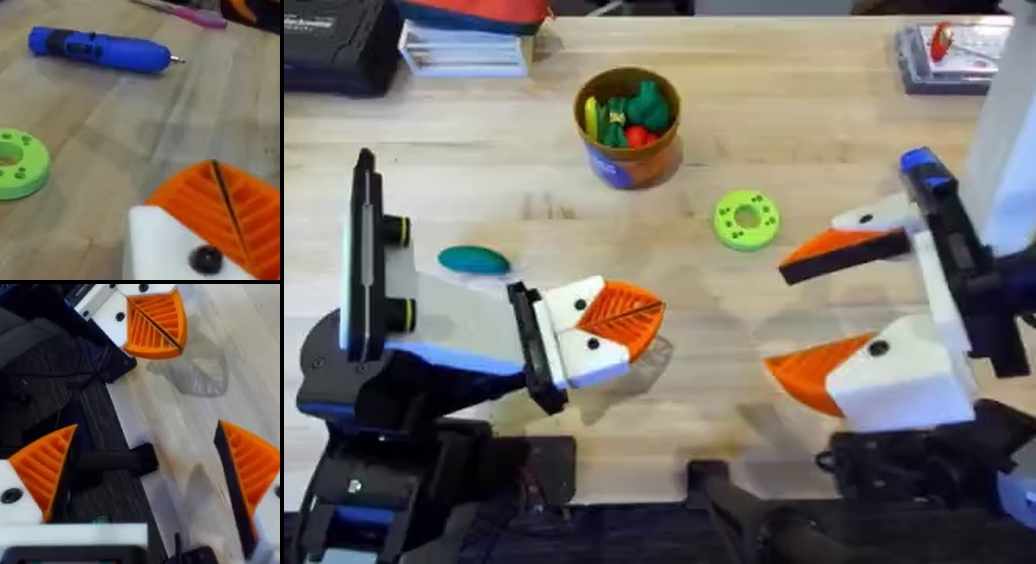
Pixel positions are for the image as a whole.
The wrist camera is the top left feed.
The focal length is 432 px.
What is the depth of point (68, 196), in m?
0.40
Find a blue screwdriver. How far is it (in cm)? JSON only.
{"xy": [100, 51], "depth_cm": 60.9}
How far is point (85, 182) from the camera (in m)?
0.42
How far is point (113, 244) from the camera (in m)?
0.37
